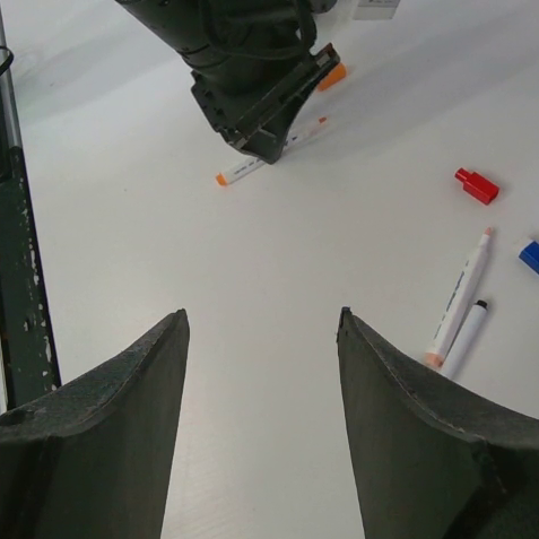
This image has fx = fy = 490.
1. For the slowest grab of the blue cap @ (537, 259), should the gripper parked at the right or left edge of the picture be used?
left
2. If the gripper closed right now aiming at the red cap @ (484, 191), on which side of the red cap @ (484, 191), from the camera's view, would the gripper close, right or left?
left
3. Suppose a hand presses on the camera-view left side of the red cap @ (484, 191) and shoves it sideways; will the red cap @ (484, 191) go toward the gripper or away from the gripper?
away from the gripper
